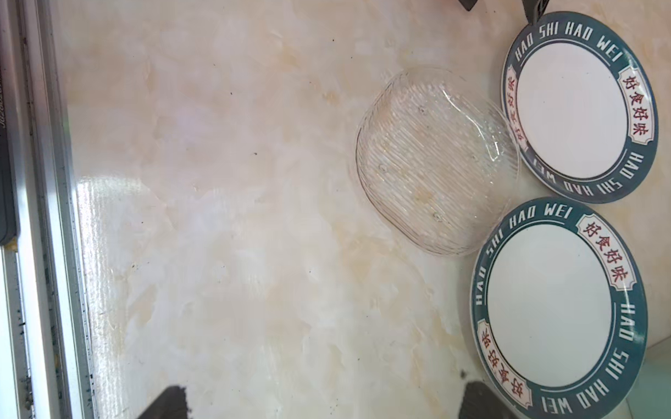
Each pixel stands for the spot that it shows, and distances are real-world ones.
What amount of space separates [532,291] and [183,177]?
0.312m

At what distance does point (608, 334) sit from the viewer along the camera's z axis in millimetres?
352

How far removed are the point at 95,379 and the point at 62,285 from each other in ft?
0.213

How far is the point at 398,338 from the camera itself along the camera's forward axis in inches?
12.16

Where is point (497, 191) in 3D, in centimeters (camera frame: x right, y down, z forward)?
(15.0, -1.6, 34.8)

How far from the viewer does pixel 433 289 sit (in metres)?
0.322

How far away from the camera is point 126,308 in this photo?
0.854ft

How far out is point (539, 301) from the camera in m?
0.341

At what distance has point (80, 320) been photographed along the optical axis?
0.253m

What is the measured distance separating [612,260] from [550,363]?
0.363 feet

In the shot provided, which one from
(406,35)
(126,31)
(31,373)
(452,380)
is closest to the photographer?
(31,373)

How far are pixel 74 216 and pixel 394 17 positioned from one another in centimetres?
30.8

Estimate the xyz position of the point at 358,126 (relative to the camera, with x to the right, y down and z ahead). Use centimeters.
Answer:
(1.9, -6.9, 31.9)

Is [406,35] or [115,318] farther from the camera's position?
[406,35]

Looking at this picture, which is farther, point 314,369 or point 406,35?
point 406,35

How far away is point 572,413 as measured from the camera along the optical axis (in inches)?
12.79

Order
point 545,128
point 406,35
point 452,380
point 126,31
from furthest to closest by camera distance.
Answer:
point 545,128 → point 406,35 → point 452,380 → point 126,31

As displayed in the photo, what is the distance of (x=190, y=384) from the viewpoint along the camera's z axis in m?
0.266

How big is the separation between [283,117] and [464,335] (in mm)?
233

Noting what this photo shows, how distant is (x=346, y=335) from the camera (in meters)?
0.298

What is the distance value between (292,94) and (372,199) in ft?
0.353

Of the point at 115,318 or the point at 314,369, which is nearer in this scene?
the point at 115,318

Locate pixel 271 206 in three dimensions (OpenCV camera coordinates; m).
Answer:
(-0.052, -0.003, 0.293)
